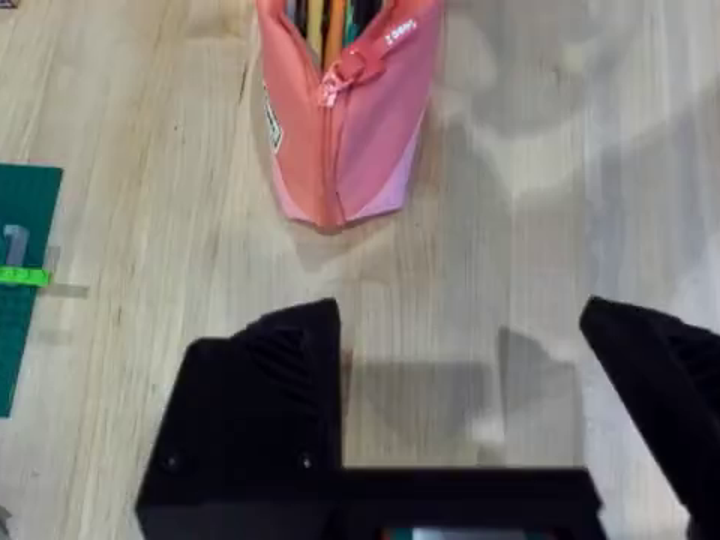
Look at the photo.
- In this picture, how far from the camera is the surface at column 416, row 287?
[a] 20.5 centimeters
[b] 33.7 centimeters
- b
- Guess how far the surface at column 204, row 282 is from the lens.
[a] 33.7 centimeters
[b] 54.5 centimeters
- a
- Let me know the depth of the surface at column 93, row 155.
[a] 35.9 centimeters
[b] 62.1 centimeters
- a
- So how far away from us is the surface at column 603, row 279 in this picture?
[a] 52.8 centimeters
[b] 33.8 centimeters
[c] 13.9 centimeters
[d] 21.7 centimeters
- b
